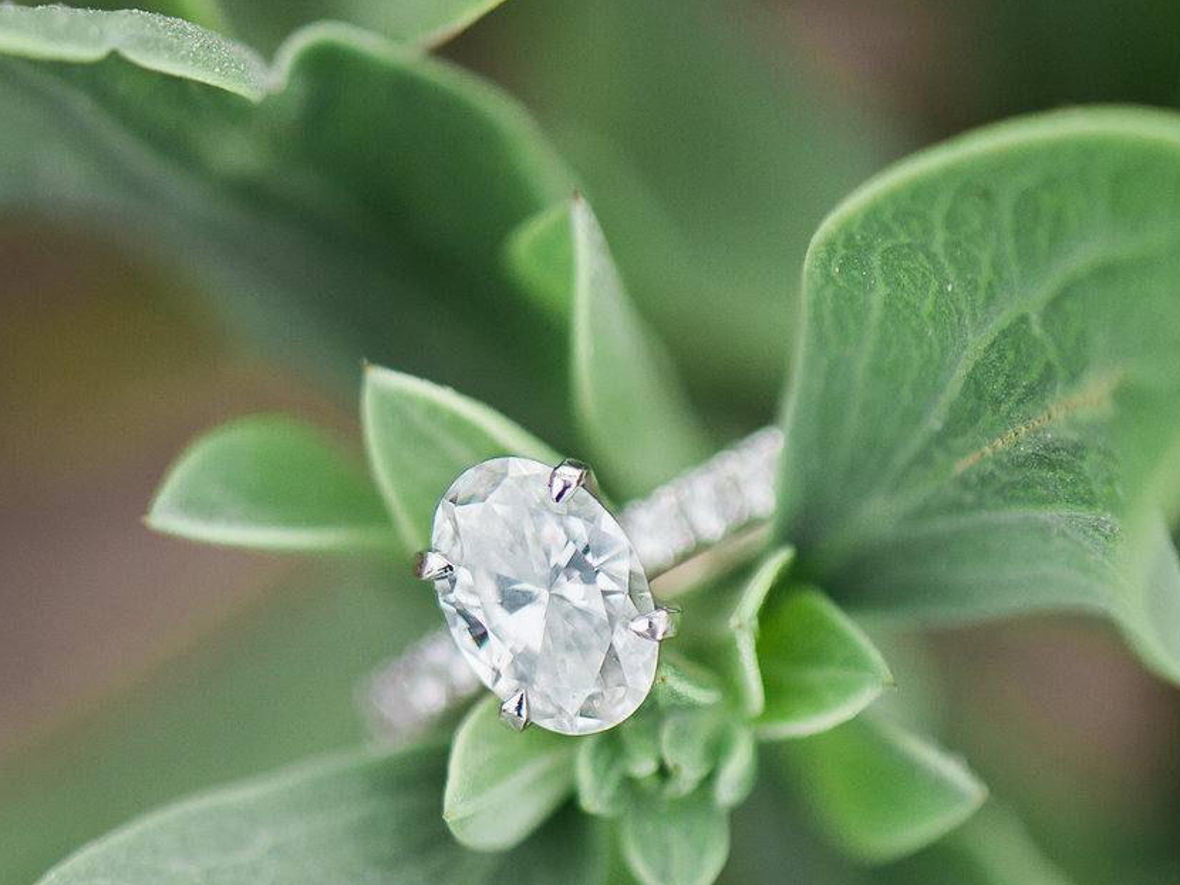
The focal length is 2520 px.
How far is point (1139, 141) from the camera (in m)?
0.080
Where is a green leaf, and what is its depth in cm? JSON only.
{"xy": [195, 168], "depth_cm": 9.6}
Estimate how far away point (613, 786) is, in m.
0.092
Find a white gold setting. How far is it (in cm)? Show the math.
Position in the image: (559, 592)
Edges: (367, 714), (776, 446)
Apparent span = √((776 - 367)² + (714 - 446)²) = 489 px
Actual span ≈ 1.7 cm
Depth = focal length × actual span / apparent span = 2520 × 1.7 / 489 = 8.8 cm
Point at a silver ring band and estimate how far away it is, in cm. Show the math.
Position in the image: (656, 548)
Edges: (366, 726), (779, 453)
Apparent span = √((779 - 366)² + (726 - 453)²) = 495 px
Actual span ≈ 1.9 cm
Depth = focal length × actual span / apparent span = 2520 × 1.9 / 495 = 9.7 cm
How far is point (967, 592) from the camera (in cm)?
9.3
